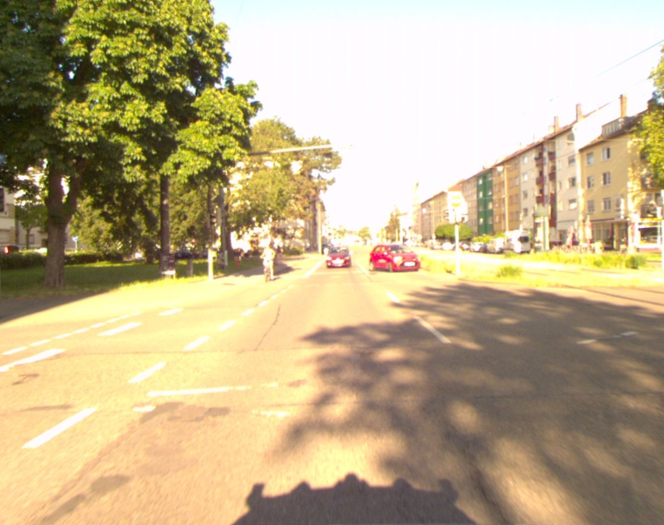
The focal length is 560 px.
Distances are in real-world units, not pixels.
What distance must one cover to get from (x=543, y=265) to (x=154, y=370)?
25.8 meters

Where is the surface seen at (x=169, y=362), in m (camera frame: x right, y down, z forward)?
(-2.34, 1.43, 8.07)

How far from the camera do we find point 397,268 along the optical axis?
27.9 meters

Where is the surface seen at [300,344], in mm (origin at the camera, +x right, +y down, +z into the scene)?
(-515, 1329, 9094)

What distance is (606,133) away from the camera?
6382 centimetres

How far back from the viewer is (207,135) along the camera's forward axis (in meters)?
18.1

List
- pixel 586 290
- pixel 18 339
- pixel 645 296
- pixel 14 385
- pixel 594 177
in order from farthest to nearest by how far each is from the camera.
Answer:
pixel 594 177 → pixel 586 290 → pixel 645 296 → pixel 18 339 → pixel 14 385

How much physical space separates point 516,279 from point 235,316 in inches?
409

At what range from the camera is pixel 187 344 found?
9.40m

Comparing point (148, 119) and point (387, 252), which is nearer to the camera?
point (148, 119)

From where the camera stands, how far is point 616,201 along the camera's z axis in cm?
5942

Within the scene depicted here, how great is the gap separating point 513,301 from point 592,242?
5471 centimetres

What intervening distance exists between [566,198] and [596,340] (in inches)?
2737

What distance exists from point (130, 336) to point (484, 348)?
6464 mm

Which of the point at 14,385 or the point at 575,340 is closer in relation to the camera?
the point at 14,385

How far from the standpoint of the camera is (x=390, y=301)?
14858mm

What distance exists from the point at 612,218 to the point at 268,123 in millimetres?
38990

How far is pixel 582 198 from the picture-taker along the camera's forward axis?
6749 centimetres

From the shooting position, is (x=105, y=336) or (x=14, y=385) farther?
(x=105, y=336)

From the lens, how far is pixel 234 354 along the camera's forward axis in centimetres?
841

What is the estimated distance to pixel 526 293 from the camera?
51.4ft

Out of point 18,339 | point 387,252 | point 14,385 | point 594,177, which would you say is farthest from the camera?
point 594,177

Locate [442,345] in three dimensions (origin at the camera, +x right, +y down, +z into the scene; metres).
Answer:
(1.70, 1.26, 8.54)
